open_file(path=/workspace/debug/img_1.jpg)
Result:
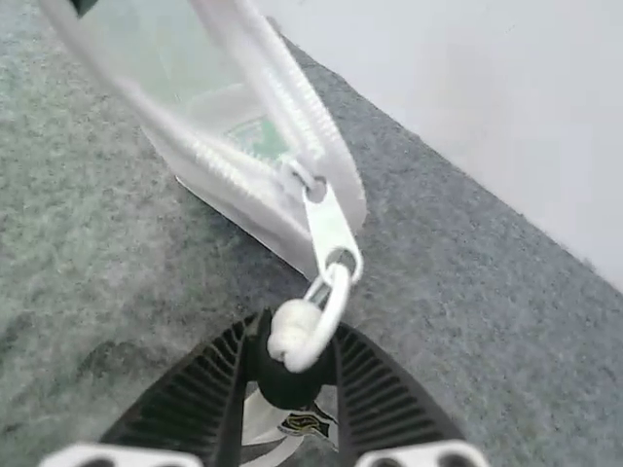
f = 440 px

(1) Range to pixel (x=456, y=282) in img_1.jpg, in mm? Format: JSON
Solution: {"result_mm": 340}
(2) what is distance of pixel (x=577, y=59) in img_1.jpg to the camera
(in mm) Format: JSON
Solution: {"result_mm": 334}
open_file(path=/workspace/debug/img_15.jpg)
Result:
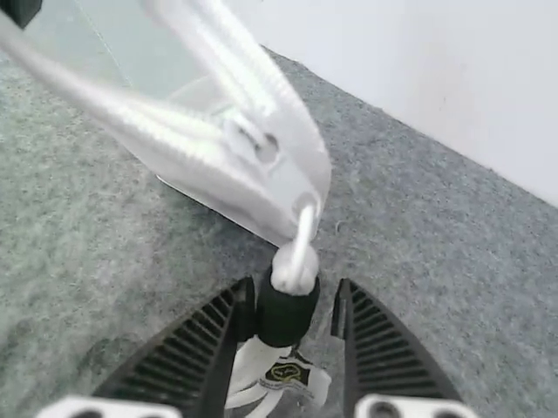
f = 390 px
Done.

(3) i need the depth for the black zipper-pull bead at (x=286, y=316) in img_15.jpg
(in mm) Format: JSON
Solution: {"result_mm": 120}
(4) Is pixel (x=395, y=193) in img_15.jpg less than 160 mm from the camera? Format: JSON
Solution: {"result": false}
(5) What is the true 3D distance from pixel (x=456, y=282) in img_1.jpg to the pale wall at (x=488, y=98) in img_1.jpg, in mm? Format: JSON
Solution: {"result_mm": 173}
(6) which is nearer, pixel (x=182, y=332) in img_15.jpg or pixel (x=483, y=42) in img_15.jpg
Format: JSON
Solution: {"result": "pixel (x=182, y=332) in img_15.jpg"}
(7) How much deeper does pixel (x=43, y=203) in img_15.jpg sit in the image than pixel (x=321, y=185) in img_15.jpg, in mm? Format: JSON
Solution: {"result_mm": 138}
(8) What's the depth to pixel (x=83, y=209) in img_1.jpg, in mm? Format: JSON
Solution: {"result_mm": 275}
